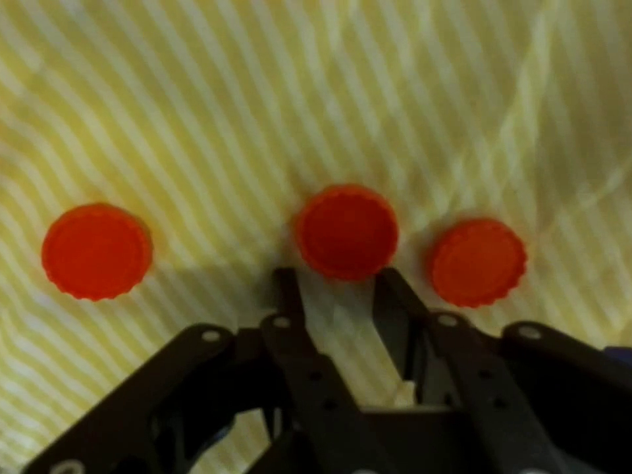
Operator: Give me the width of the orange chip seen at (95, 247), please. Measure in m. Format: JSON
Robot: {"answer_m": 0.031}
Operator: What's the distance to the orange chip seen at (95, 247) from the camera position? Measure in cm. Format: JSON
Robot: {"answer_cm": 14.7}
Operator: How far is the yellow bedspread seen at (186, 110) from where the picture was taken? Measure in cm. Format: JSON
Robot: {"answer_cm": 13.4}
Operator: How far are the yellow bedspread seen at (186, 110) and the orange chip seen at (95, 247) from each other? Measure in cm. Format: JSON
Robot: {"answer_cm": 5.0}
